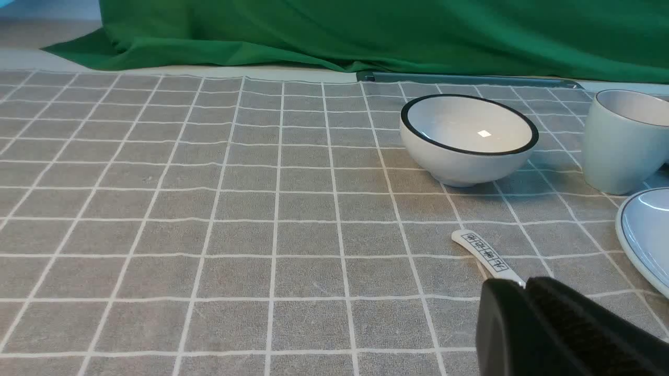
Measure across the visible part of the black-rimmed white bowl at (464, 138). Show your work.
True size ≈ 10.3 cm
Edge pixels: (401, 136), (534, 146)
Apparent size = sqrt((534 - 401)^2 + (146 - 136)^2) = 133 px
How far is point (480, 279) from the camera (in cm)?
31.7
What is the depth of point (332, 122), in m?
0.491
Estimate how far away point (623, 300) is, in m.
0.308
